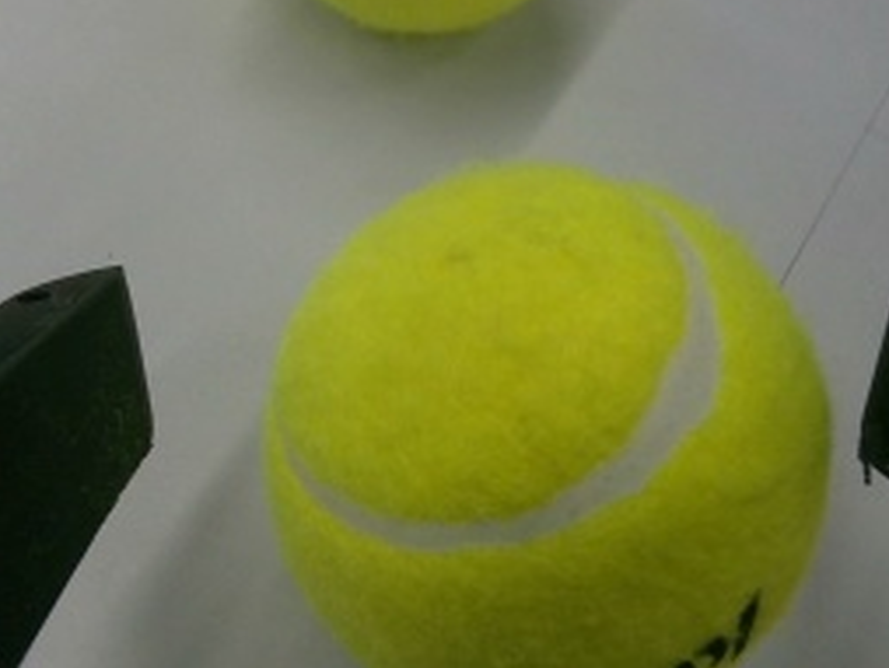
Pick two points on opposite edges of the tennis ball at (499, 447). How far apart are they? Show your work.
True size ≈ 5.3 cm
Edges: (267, 447), (827, 447)
Apparent size = 827 − 267 = 560 px
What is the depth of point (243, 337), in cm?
13.2
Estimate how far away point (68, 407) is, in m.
0.076
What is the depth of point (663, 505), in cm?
6.4
